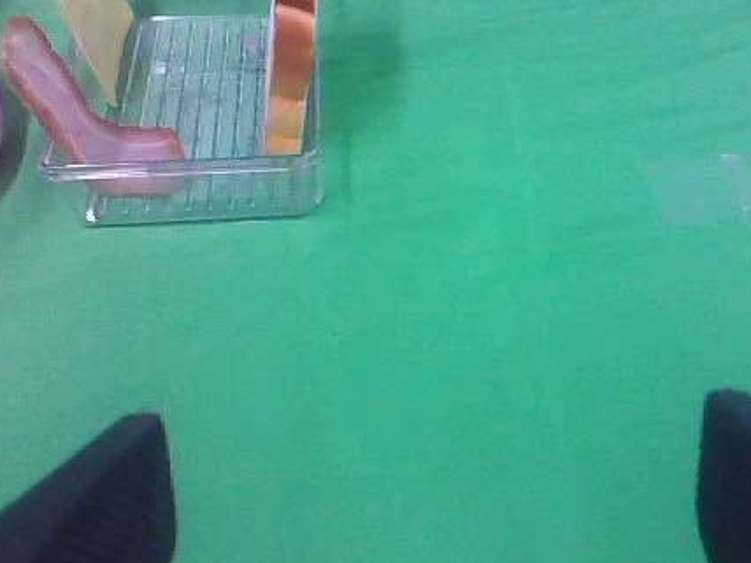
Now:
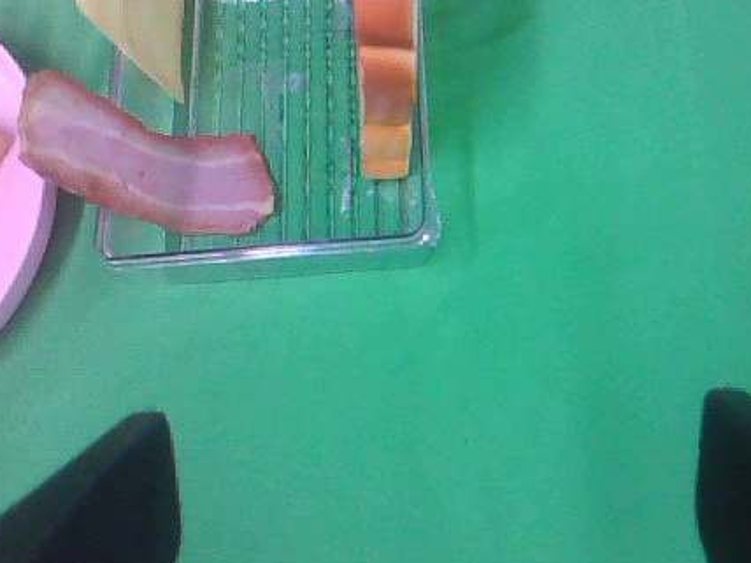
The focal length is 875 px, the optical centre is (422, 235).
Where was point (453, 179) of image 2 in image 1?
[334, 163]
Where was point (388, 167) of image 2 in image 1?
[285, 144]
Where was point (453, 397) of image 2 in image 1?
[326, 306]
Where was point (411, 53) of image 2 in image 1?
[309, 18]
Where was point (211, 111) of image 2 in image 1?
[138, 114]
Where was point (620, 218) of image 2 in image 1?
[463, 190]
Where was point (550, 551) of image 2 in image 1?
[401, 412]
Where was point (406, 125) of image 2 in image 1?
[300, 98]
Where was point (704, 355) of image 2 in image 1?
[526, 277]
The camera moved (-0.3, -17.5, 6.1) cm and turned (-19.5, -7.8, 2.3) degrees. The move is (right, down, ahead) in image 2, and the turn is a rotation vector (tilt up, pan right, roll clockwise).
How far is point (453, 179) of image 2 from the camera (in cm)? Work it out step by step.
In image 1: (334, 163)
Lens distortion: small
With the camera's turn undone = (334, 163) rotated by (19.5, 7.8, -2.3) degrees = (443, -156)
Parallax in y = -156 - 179 = -335 px
Pixels from centre = -156 - 235 = -391 px
Depth = (focal length * move down - pixels from centre * move ahead) / parallax = (875 * (-17.5) - (-391) * 6.1) / (-335) = (-15312.5 - (-2385.1)) / (-335) = -12927.4 / (-335) = 38.6 cm
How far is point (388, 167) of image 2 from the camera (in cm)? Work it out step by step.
In image 1: (285, 144)
Lens distortion: small
With the camera's turn undone = (285, 144) rotated by (19.5, 7.8, -2.3) degrees = (389, -174)
Parallax in y = -174 - 167 = -341 px
Pixels from centre = -174 - 235 = -409 px
Depth = (focal length * move down - pixels from centre * move ahead) / parallax = (875 * (-17.5) - (-409) * 6.1) / (-341) = (-15312.5 - (-2494.9)) / (-341) = -12817.6 / (-341) = 37.6 cm
